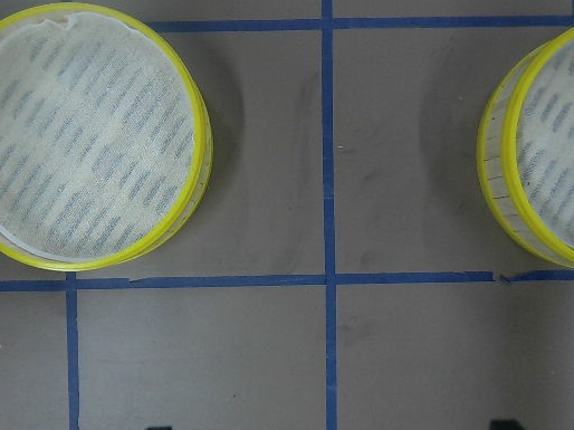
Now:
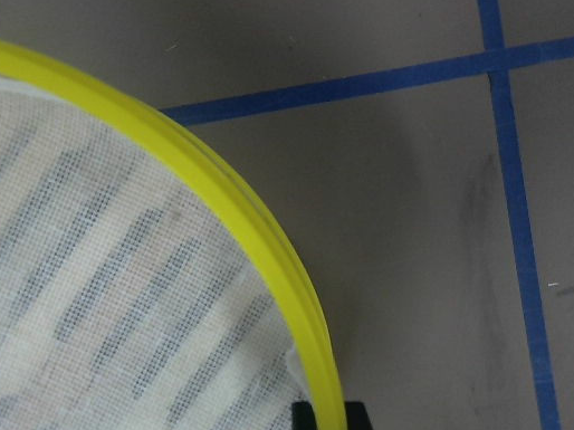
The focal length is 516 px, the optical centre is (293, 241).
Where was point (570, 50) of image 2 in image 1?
[366, 24]
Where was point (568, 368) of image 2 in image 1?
[343, 193]
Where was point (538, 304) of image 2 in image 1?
[331, 156]
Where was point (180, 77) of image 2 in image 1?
[161, 7]
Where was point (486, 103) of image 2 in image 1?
[318, 45]
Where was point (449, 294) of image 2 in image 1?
[284, 142]
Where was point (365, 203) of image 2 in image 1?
[247, 87]
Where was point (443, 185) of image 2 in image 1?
[290, 85]
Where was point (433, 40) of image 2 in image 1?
[295, 8]
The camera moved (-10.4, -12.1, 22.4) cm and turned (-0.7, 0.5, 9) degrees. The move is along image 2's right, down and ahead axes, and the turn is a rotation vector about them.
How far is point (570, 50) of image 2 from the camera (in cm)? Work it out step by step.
Match in image 1: (366, 24)
Lens distortion: small
Without the rotation = (366, 24) rotated by (0.7, -0.5, -9) degrees = (326, 8)
Parallax in x = 326 − 570 = -244 px
Pixels from centre = 326 − 293 = 33 px
Depth = (focal length × move right − pixels from centre × move ahead) / parallax = (516 × (-10.4) − 33 × 22.4) / (-244) = (-5366.4 − 739.2) / (-244) = -6105.6 / (-244) = 25.0 cm
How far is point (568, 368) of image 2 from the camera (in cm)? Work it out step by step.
Match in image 1: (343, 193)
Lens distortion: small
Without the rotation = (343, 193) rotated by (0.7, -0.5, -9) degrees = (330, 180)
Parallax in x = 330 − 568 = -238 px
Pixels from centre = 330 − 293 = 37 px
Depth = (focal length × move right − pixels from centre × move ahead) / parallax = (516 × (-10.4) − 37 × 22.4) / (-238) = (-5366.4 − 828.8) / (-238) = -6195.2 / (-238) = 26.0 cm
